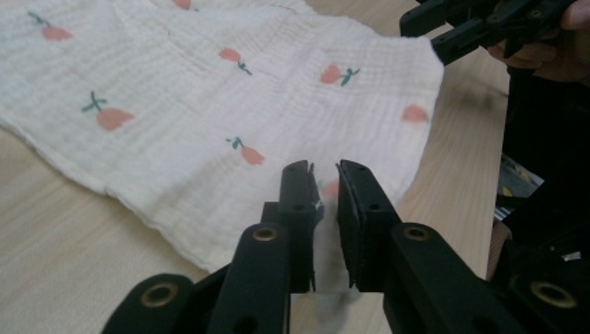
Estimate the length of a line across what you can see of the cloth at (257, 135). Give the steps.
Real size ~ 21.3 cm
Endpoints: (20, 135), (427, 135)
Size in the image = 427 - 20 = 407 px
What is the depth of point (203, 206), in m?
0.159
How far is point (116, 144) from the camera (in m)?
0.163
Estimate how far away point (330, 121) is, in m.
0.208
